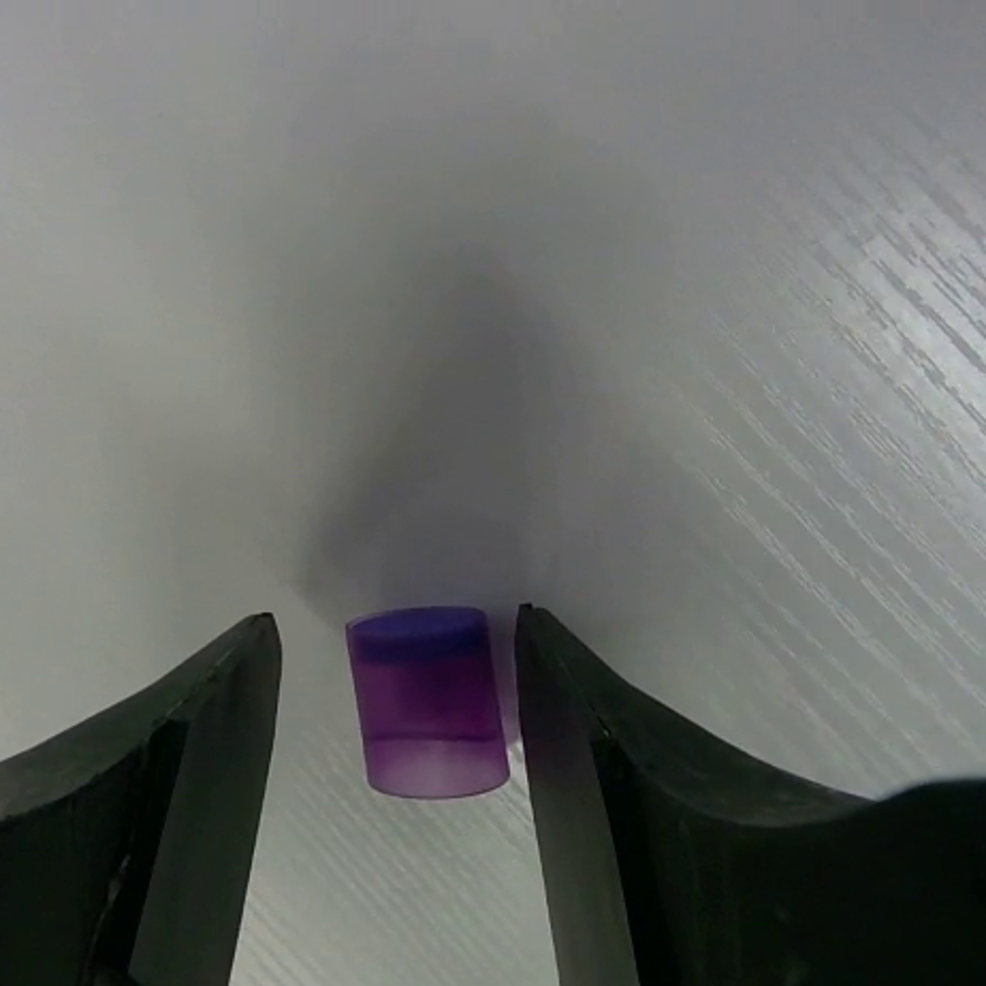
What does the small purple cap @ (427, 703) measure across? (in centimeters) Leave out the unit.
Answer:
2.5
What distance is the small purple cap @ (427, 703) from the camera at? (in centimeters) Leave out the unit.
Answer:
14.1
